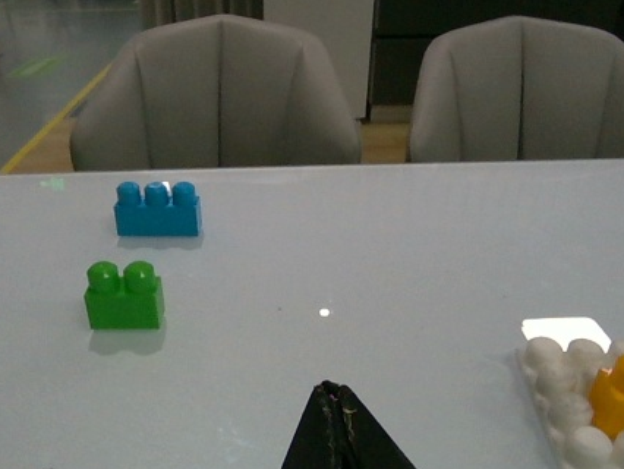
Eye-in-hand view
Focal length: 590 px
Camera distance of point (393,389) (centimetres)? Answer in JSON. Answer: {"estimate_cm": 46.9}
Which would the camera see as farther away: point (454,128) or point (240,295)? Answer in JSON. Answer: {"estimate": "point (454,128)"}
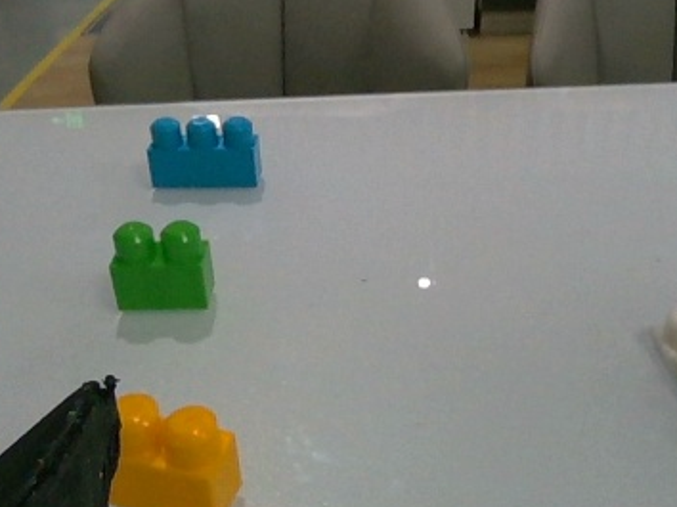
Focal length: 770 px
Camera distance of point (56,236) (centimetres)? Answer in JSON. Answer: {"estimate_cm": 63.5}
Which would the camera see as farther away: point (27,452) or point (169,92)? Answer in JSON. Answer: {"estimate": "point (169,92)"}
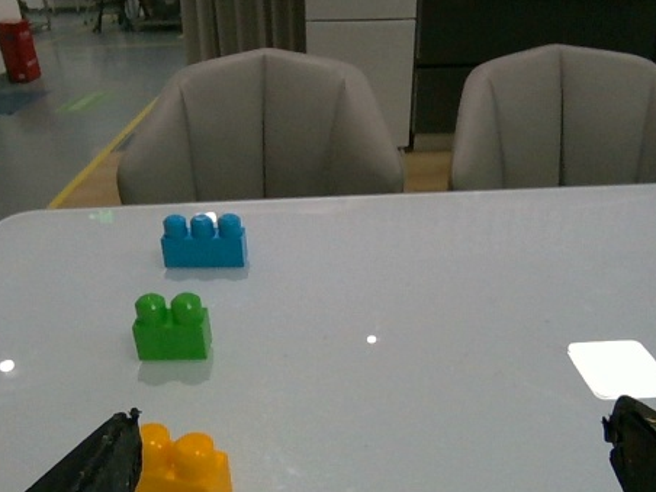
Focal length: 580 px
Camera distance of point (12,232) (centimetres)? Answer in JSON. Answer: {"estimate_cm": 80.4}
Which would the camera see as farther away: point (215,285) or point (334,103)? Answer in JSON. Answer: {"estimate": "point (334,103)"}
